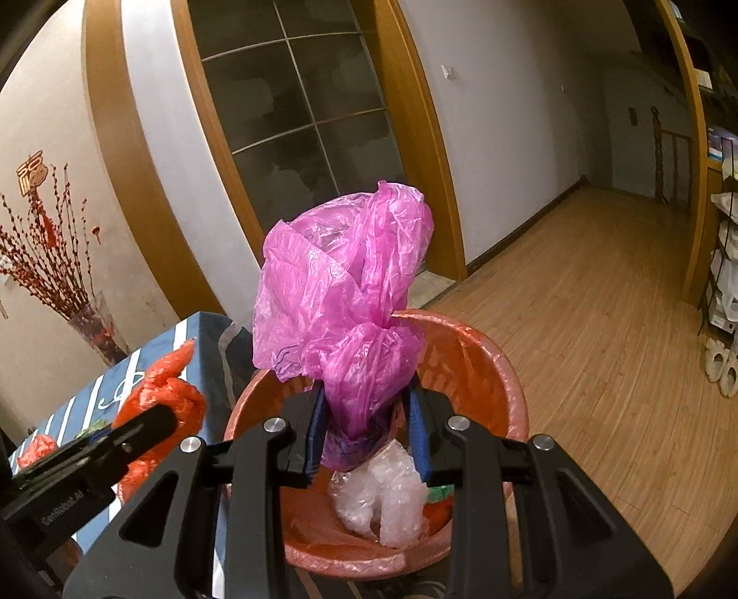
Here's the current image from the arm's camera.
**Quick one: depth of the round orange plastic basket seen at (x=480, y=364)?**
It's roughly 24.8 cm from the lens.

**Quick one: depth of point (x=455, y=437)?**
It's roughly 7.2 cm from the lens.

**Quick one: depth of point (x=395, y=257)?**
It's roughly 11.4 cm from the lens.

